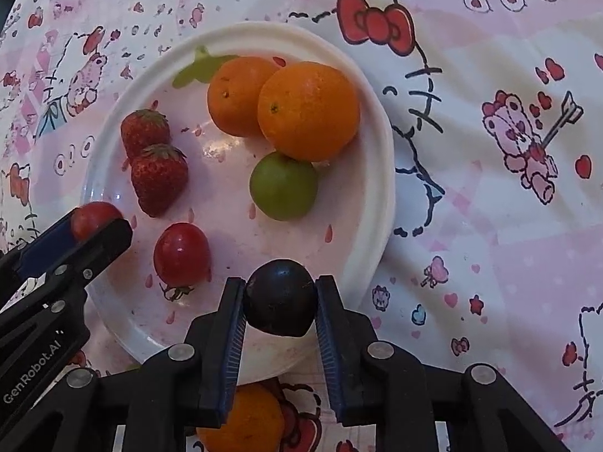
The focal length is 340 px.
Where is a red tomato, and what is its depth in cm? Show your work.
Position in the image: (182, 261)
Endpoints: (182, 222), (182, 287)
Span in pixels = 287 - 222 = 65 px
Real span ~ 3.4 cm
Depth = focal length * real span / span in pixels = 340 * 3.4 / 65 = 17.8 cm
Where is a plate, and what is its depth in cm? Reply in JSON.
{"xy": [340, 238], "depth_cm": 15.1}
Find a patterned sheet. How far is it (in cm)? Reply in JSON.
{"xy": [534, 3], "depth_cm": 11.2}
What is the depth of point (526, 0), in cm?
11.5
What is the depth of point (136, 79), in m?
0.208
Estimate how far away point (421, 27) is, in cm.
13.8
